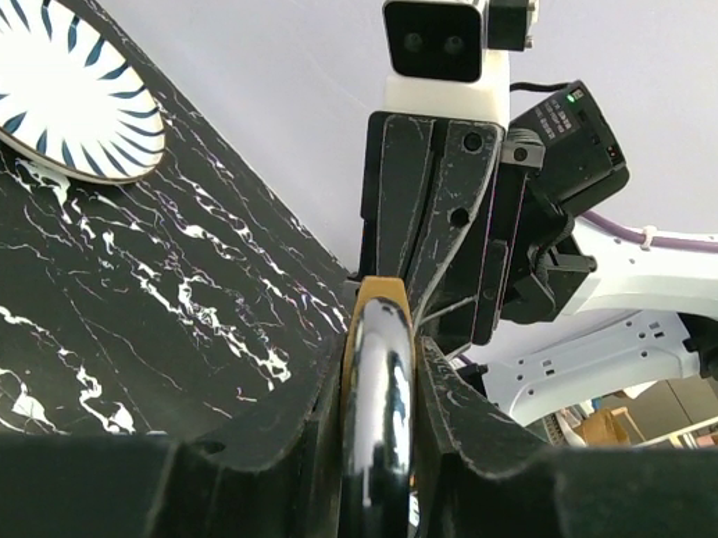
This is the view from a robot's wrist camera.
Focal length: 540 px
How far is the spot at (115, 243) from me, looking through this camera?
1. 9.0 inches
2. 17.8 inches
Answer: 2.
How far is the blue-striped plate at (43, 74) from me, looking through this camera?
1. 56.0 inches
2. 18.7 inches
3. 32.3 inches
4. 97.0 inches
Answer: 2.
How far is the spot at (68, 180) from me, looking through this camera?
1. 17.6 inches
2. 10.9 inches
3. 6.8 inches
4. 4.2 inches
Answer: 1.
How far is the spot at (454, 249) from me, looking through this camera?
1. 4.7 inches
2. 14.9 inches
3. 8.4 inches
4. 26.5 inches
Answer: 3.
How far is the spot at (154, 34) from me, looking through this camera?
1. 12.8 inches
2. 26.0 inches
3. 6.3 inches
4. 3.1 inches
Answer: 2.
